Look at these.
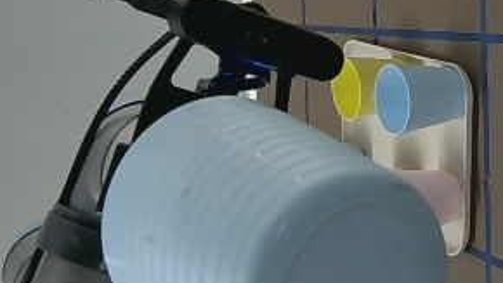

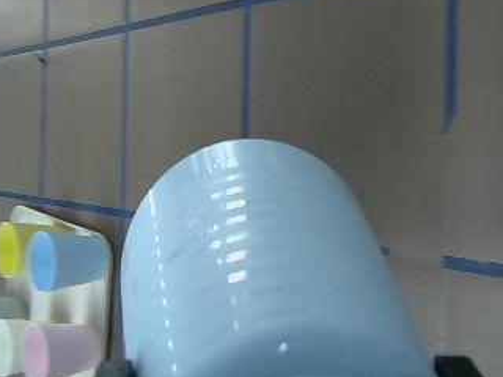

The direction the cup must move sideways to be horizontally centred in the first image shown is left.
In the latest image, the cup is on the left.
